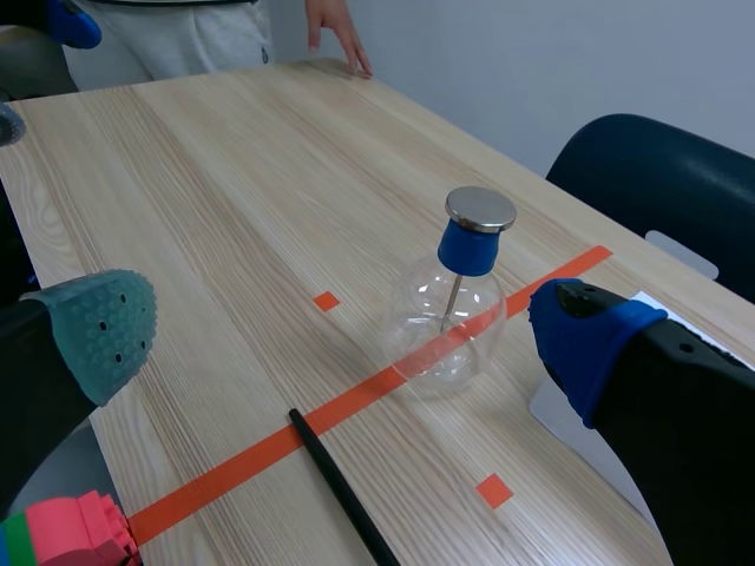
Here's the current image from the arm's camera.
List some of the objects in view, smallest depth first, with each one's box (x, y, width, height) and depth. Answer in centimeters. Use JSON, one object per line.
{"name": "pink toy block", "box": [26, 492, 116, 74], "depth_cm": 24.9}
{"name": "black stick", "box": [289, 409, 111, 157], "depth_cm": 27.5}
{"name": "clear glass bottle", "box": [382, 186, 134, 205], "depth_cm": 32.9}
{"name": "dark blue chair", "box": [547, 114, 208, 189], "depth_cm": 65.9}

